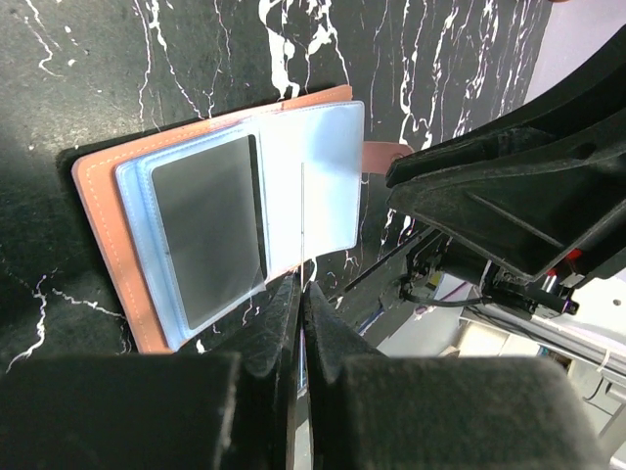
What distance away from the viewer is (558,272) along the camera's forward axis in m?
0.179

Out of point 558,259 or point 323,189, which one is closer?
point 558,259

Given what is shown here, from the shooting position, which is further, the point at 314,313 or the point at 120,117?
the point at 120,117

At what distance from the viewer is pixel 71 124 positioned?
12.6 cm

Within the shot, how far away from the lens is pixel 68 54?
0.118 m

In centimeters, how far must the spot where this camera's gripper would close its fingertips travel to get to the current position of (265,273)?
7.2

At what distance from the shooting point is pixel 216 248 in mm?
182

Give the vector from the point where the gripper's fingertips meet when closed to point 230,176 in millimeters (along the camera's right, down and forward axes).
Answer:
(-32, -46, 23)

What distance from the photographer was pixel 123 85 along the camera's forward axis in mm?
134

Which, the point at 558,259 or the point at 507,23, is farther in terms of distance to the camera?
the point at 507,23

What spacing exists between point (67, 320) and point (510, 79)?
54.0cm

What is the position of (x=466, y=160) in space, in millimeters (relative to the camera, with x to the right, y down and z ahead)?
(78, -38, 186)

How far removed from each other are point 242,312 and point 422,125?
8.76 inches

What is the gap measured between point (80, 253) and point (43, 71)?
0.206 feet

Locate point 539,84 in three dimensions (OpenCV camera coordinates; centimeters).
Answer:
(36.4, -23.8, 59.1)

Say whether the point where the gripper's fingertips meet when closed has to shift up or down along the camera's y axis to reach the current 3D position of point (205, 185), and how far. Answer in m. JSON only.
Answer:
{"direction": "up", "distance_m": 0.041}

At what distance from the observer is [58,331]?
5.78 inches

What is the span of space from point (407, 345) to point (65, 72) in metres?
0.521

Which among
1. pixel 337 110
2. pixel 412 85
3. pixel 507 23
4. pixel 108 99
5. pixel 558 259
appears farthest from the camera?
pixel 507 23

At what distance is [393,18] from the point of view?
0.799ft

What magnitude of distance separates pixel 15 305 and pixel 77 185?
48 millimetres

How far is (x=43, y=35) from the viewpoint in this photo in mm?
112

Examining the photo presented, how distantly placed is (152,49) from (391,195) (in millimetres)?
119

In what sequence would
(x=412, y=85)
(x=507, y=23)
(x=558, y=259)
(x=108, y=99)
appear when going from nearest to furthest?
(x=108, y=99) < (x=558, y=259) < (x=412, y=85) < (x=507, y=23)

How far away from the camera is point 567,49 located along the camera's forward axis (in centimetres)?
55.5

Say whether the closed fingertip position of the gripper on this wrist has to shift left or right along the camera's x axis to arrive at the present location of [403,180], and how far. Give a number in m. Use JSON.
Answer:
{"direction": "right", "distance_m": 0.052}

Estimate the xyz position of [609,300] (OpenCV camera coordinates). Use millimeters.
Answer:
(310, 63, 386)
